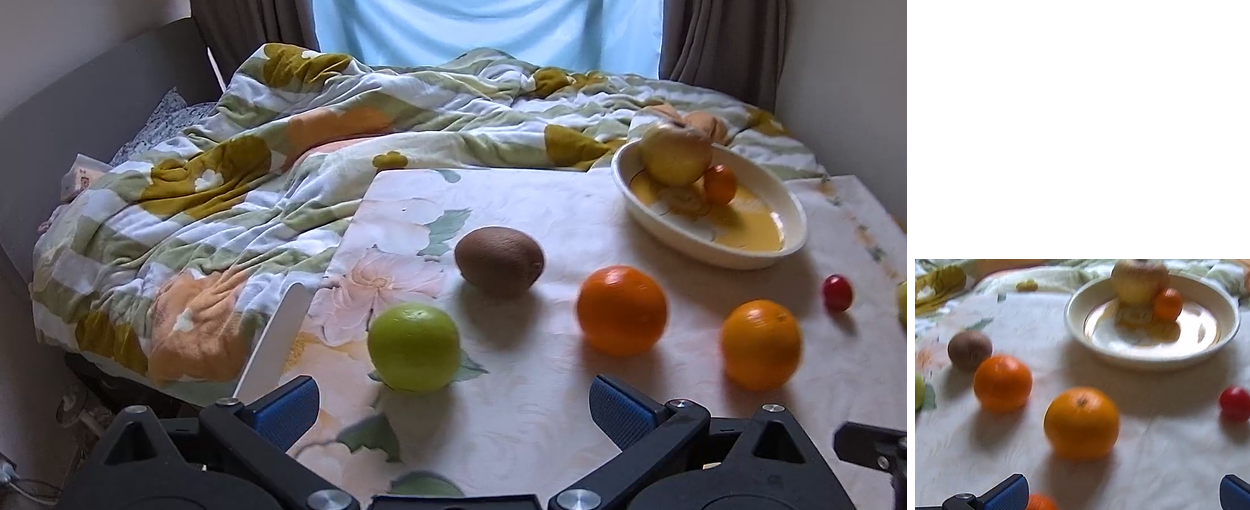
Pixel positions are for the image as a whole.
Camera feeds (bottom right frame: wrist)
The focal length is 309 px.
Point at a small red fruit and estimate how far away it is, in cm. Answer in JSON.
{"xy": [1236, 403], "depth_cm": 25.0}
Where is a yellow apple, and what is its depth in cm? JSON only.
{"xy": [1138, 279], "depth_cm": 33.5}
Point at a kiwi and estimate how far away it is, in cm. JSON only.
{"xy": [968, 350], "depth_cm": 30.0}
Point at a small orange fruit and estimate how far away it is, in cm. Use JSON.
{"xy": [1168, 303], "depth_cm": 33.4}
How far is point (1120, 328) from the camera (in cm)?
35.0
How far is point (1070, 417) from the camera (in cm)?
21.8
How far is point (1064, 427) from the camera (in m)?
0.219
